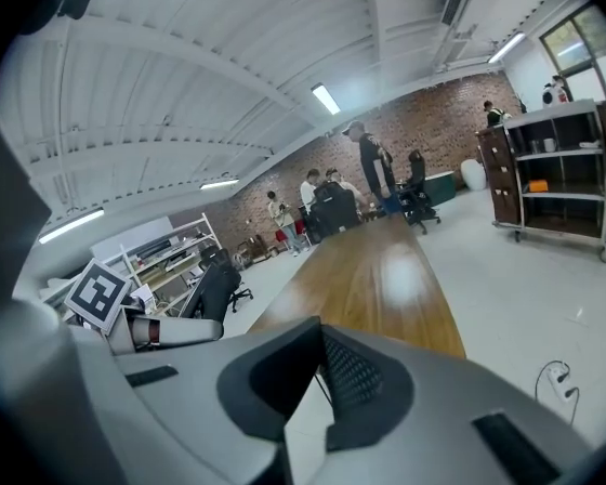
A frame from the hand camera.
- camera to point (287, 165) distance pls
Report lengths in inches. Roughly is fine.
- 157in or so.
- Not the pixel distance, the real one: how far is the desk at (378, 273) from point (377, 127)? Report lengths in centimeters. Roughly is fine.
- 363cm or so.
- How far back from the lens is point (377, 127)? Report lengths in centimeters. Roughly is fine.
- Roughly 276cm from the viewpoint.
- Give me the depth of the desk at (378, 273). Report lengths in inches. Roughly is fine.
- 19in.
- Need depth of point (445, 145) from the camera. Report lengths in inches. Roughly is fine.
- The camera is 89in from point (445, 145).
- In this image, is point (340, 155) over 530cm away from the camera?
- No
